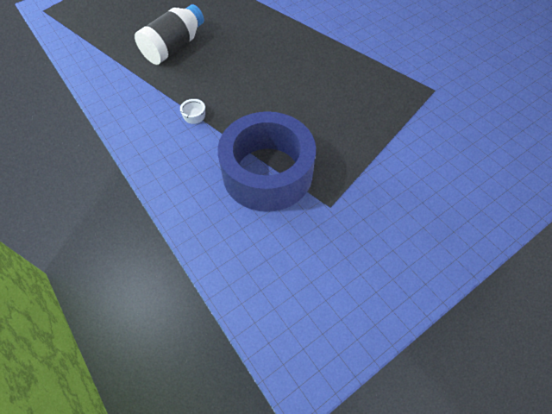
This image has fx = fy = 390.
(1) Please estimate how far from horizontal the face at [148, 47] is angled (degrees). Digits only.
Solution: 90
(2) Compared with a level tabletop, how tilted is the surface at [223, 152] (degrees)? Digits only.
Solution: 0
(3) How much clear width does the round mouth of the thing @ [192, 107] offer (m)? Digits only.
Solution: 0.027
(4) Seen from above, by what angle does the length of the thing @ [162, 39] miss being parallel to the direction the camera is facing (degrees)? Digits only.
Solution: 37
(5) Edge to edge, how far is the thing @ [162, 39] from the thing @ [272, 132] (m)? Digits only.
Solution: 0.188
